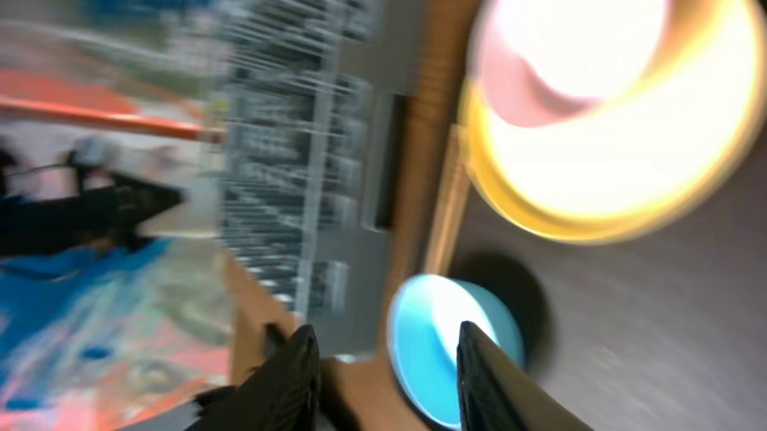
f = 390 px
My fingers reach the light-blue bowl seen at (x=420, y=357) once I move 1.4 in to the right, 7.9 in down and 8.0 in forward.
